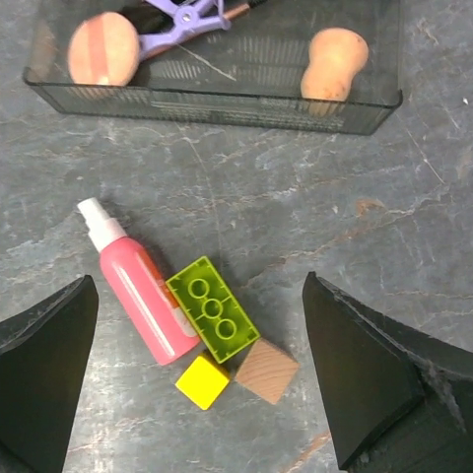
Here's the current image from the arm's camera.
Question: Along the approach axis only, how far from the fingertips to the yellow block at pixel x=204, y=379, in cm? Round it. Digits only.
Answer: 2

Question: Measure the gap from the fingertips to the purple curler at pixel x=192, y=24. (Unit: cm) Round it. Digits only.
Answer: 22

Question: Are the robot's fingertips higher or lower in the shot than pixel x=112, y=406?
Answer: Higher

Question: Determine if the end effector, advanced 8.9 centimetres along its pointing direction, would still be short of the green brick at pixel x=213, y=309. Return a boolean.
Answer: False

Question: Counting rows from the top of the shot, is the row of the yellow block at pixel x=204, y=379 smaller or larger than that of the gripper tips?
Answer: Larger

